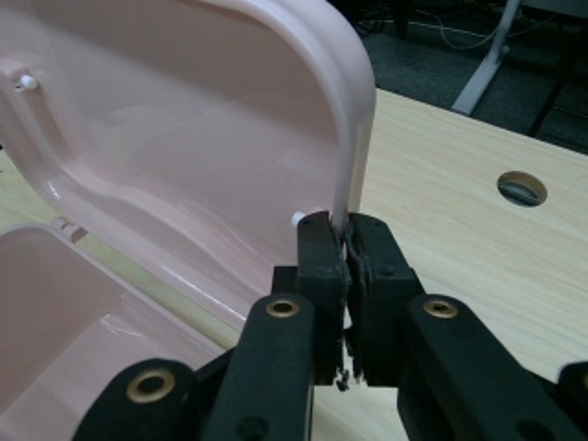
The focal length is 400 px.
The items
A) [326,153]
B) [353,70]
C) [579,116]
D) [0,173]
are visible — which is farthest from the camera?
[579,116]

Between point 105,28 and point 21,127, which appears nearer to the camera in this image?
point 105,28

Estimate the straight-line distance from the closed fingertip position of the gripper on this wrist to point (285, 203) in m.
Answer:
0.063

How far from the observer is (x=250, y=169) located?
17.5 centimetres

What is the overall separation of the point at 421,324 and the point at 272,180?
11.3cm

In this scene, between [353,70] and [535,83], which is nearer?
[353,70]

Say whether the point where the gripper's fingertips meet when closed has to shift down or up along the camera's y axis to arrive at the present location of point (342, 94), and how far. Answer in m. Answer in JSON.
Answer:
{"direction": "up", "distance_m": 0.033}

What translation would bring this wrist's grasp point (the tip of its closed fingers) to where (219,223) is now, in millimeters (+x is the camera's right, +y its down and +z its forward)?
(-51, -5, 100)

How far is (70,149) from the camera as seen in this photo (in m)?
0.238

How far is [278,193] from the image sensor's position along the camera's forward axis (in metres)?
0.172

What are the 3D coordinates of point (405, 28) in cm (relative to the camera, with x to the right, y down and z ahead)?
(43.6, -75.3, 154.7)

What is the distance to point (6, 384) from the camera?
0.295 m

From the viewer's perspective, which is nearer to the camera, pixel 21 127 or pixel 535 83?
pixel 21 127

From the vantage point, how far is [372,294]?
0.076m

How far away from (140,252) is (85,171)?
64 millimetres

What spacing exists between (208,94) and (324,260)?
107 millimetres

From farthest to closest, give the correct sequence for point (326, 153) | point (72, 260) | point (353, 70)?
1. point (72, 260)
2. point (326, 153)
3. point (353, 70)

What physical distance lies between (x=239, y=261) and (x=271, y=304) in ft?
0.470

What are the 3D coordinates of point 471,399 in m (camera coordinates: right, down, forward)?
(0.022, 0.023, 0.050)

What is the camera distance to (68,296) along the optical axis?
0.308 metres

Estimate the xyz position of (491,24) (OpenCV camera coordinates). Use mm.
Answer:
(894, -886, 1770)

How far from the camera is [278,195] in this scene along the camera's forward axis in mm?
172

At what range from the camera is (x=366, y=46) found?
172.4 centimetres

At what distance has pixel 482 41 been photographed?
1.680m

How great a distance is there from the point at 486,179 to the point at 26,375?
1.486ft

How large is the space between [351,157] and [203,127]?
4.07 inches

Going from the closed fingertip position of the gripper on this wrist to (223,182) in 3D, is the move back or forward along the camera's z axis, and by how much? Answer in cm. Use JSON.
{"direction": "forward", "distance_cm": 7.9}
